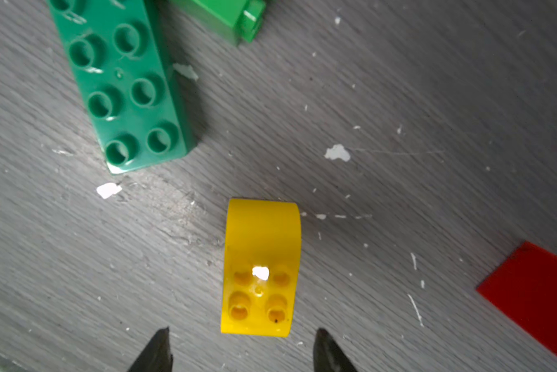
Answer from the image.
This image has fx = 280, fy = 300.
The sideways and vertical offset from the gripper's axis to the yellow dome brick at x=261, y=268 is one centimetre to the right and one centimetre up.
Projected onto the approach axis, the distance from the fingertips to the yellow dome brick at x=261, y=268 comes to two centimetres.
